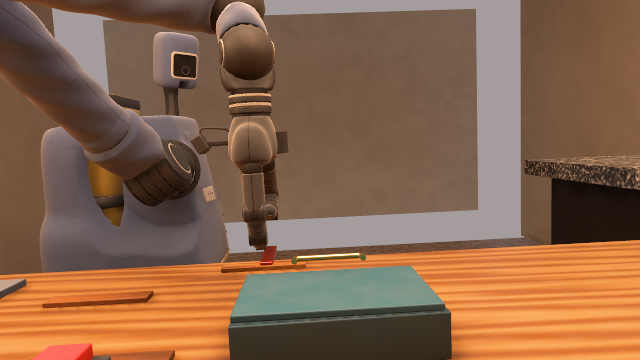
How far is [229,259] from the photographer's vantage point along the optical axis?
4.330 meters

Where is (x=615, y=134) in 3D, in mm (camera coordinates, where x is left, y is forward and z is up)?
(-2279, 3299, 351)

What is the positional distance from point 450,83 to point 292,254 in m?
3.703

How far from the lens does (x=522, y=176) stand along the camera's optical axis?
15.481ft

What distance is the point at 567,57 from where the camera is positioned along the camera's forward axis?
3.838 meters

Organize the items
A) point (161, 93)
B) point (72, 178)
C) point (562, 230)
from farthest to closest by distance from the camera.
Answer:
1. point (161, 93)
2. point (562, 230)
3. point (72, 178)

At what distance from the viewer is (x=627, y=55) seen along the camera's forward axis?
10.309ft

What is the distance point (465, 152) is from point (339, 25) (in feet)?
8.753

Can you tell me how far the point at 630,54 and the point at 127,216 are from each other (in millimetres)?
3553

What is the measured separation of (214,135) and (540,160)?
5.402 m

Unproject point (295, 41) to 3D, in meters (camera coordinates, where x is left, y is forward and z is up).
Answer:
(0.357, 6.225, 2.016)

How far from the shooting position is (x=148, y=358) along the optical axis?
17.42 inches

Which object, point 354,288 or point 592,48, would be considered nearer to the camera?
point 354,288

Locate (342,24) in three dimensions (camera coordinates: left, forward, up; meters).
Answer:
(-0.328, 6.234, 2.267)

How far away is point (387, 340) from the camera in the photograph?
0.422 m

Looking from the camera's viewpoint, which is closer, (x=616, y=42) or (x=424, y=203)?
(x=616, y=42)

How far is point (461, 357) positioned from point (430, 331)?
45 mm

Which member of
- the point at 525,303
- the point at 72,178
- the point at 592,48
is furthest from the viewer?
the point at 592,48

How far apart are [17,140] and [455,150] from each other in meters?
5.434

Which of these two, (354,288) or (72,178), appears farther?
(72,178)

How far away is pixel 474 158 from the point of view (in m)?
6.496

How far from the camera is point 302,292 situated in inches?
18.67

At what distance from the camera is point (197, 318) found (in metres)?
0.561
